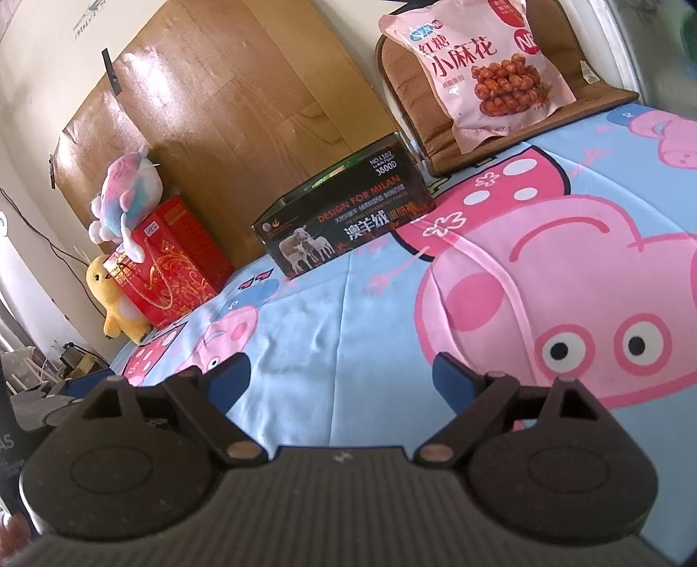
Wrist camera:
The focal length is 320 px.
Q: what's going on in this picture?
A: a black gripper is over a surface with a blue and pink cartoon pig print, with a pink snack bag, a black box, a red gift bag and some plush toys along the far side by a brown wooden board.
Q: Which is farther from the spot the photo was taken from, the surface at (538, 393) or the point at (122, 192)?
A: The point at (122, 192).
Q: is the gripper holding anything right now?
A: no, its jaws are open with nothing between them.
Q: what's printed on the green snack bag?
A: the snack bag is actually pink, and it has chinese writing and a picture of brown snack pieces on it.
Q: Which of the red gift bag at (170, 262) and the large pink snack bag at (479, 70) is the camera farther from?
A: The red gift bag.
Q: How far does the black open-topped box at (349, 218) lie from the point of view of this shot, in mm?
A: 358 millimetres.
